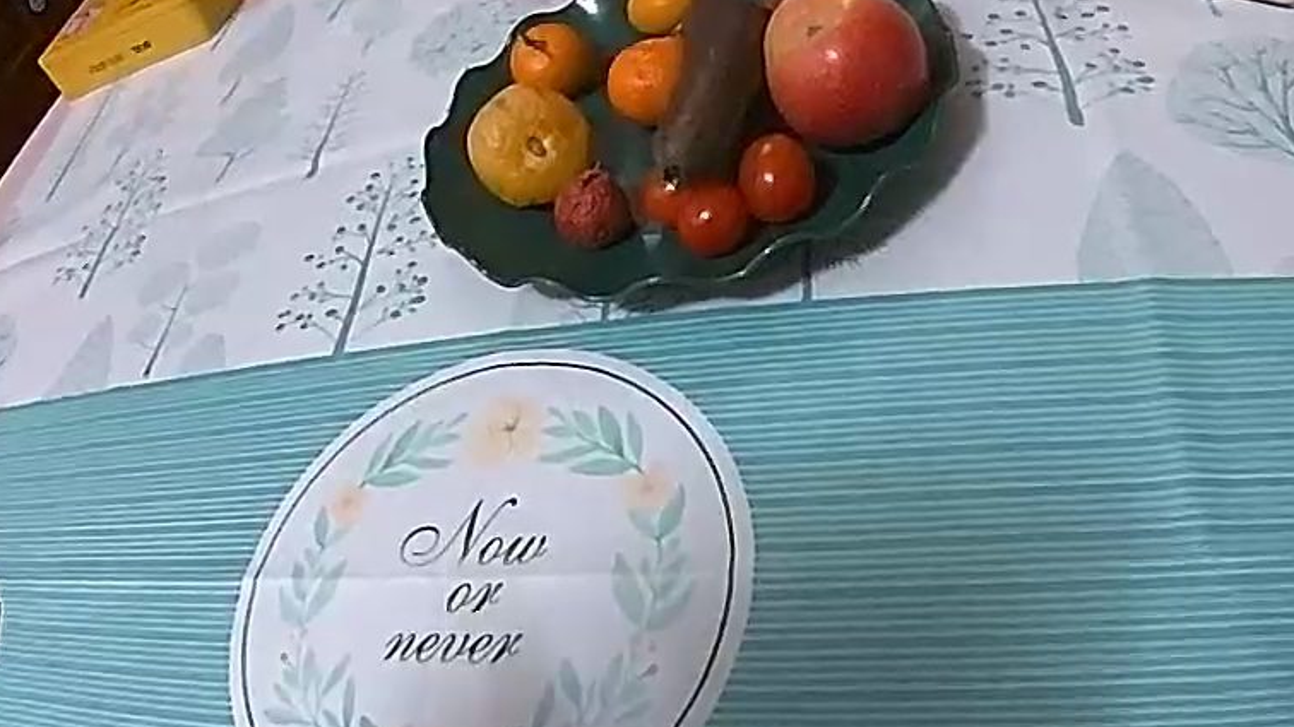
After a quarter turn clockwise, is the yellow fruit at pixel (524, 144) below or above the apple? above
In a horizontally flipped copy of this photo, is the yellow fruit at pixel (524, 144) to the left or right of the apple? right
